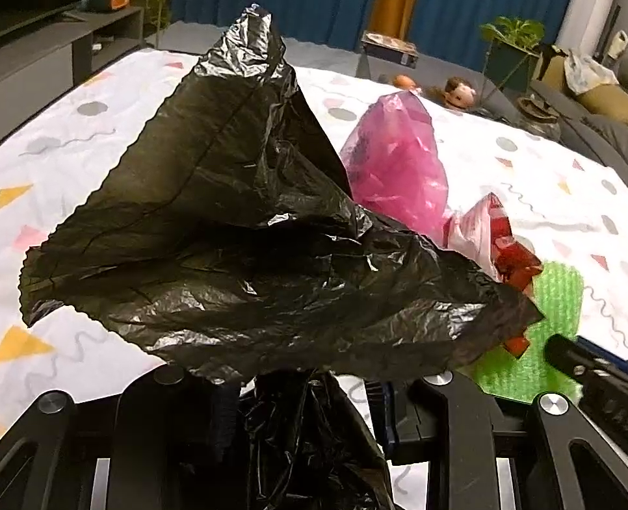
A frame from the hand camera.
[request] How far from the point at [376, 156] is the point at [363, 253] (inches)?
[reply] Estimated: 6.5 inches.
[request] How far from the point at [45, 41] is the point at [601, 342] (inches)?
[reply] Estimated: 67.9 inches.
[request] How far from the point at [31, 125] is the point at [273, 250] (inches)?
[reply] Estimated: 14.3 inches.
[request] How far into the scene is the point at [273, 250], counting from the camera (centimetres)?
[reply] Estimated at 7.2 centimetres.
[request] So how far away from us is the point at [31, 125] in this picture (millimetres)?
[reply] It's about 294 millimetres away.
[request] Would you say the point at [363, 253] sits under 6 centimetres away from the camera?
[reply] no
